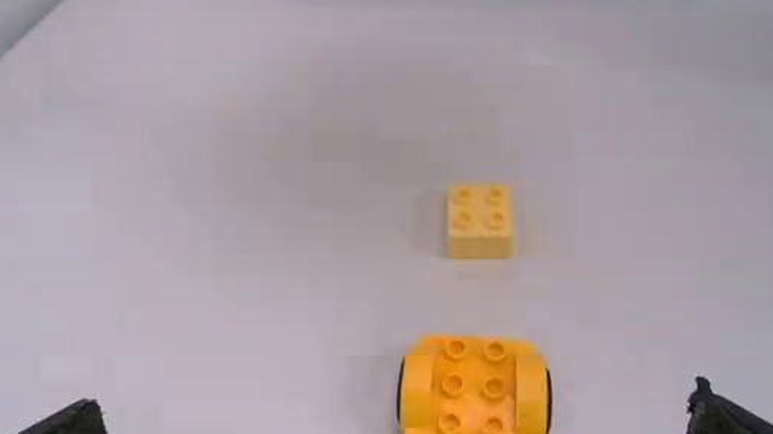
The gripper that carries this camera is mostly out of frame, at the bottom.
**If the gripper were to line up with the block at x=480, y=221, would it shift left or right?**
The block at x=480, y=221? right.

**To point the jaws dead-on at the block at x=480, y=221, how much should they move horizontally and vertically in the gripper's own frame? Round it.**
It's 4 cm right and 6 cm down in the gripper's frame.

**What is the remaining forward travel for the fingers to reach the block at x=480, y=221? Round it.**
20 cm more.

